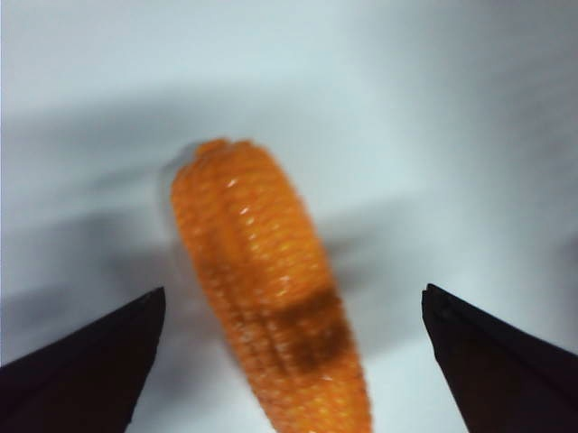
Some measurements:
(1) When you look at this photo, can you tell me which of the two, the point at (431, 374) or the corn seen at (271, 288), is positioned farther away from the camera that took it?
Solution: the corn seen at (271, 288)
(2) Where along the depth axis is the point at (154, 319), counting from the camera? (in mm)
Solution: 108 millimetres
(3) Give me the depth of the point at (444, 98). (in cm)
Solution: 24.0 centimetres
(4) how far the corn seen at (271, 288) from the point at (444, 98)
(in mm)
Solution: 161 millimetres
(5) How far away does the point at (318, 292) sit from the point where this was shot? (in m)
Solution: 0.161 metres
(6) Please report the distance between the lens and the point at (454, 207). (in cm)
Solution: 22.9 centimetres
